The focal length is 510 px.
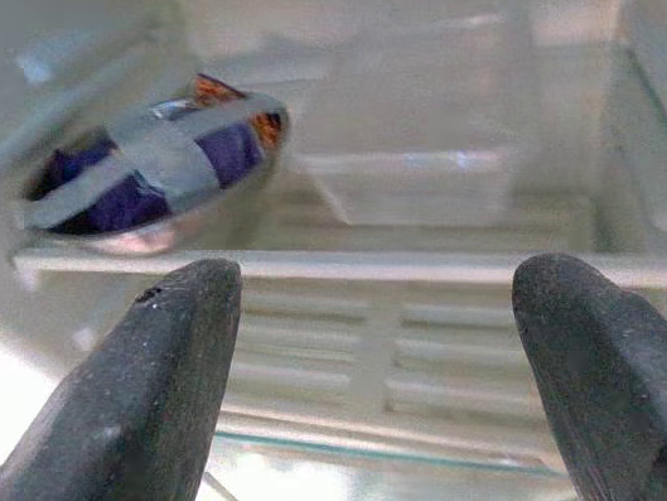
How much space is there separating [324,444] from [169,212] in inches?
7.93

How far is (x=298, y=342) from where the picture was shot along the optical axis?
409 mm

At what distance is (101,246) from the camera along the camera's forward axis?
0.256 metres

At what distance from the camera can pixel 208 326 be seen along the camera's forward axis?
0.081m

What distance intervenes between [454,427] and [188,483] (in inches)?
11.59

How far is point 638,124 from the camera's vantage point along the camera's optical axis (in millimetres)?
327

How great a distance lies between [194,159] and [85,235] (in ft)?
0.223

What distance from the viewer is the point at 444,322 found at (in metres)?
0.390

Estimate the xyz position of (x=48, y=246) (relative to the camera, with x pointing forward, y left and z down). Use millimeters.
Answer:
(291, 162, -2)

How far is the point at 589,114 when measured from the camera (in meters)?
0.394

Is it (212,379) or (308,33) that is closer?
(212,379)

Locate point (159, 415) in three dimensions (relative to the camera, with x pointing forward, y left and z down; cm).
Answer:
(6.1, 2.1, 2.0)

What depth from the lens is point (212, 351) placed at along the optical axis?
0.084m

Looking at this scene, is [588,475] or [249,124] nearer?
[588,475]

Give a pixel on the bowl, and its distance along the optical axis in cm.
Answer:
(151, 168), 27.7 cm

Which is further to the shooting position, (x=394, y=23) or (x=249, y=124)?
(x=394, y=23)

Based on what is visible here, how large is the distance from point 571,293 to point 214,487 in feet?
1.621

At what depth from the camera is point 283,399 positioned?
0.379 m
